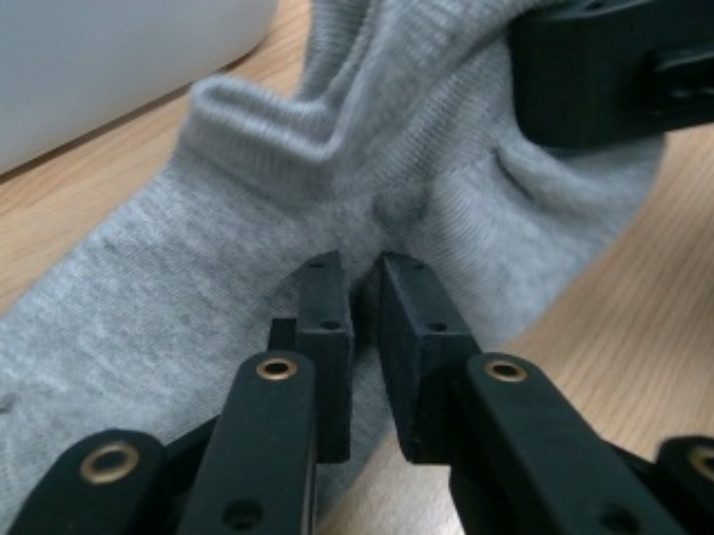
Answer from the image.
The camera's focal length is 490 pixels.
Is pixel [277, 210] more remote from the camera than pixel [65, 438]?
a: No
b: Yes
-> b
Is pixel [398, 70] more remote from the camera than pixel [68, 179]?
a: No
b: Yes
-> a
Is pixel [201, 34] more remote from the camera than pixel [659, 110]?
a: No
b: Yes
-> b
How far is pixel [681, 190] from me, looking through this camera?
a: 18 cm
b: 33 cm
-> a
